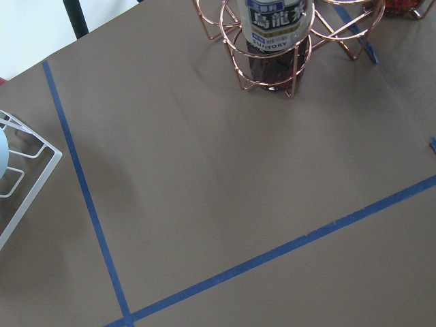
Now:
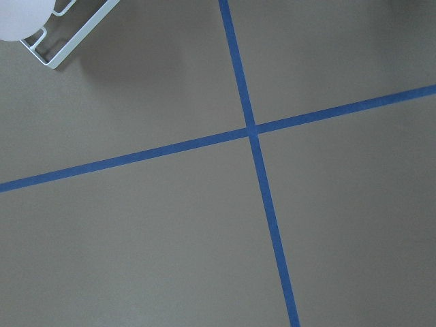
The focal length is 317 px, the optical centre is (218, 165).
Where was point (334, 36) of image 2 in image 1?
[182, 221]
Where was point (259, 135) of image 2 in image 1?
[135, 323]
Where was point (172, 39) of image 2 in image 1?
[58, 248]
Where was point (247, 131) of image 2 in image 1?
[124, 320]
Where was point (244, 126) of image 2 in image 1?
[121, 316]
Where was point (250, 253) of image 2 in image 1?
out of view
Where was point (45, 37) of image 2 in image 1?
out of view
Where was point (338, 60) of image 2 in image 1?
[188, 241]
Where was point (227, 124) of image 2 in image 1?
[108, 316]
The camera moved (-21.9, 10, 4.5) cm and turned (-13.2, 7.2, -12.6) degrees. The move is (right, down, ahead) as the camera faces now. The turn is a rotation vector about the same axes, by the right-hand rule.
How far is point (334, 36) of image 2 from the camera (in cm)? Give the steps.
In image 1: (182, 221)
Lens distortion: small
With the camera's turn undone = (182, 221) rotated by (13.2, -7.2, 12.6) degrees = (138, 135)
Shift in x = 138 - 334 = -196 px
Pixels from centre = 138 - 218 = -80 px
Depth = (focal length * move right - pixels from centre * move ahead) / shift = (317 * (-21.9) - (-80) * 4.5) / (-196) = (-6942.3 - (-360)) / (-196) = -6582.3 / (-196) = 33.6 cm
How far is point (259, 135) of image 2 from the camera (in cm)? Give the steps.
In image 1: (135, 323)
Lens distortion: small
With the camera's turn undone = (135, 323) rotated by (13.2, -7.2, 12.6) degrees = (75, 221)
Shift in x = 75 - 259 = -184 px
Pixels from centre = 75 - 218 = -143 px
Depth = (focal length * move right - pixels from centre * move ahead) / shift = (317 * (-21.9) - (-143) * 4.5) / (-184) = (-6942.3 - (-643.5)) / (-184) = -6298.8 / (-184) = 34.2 cm
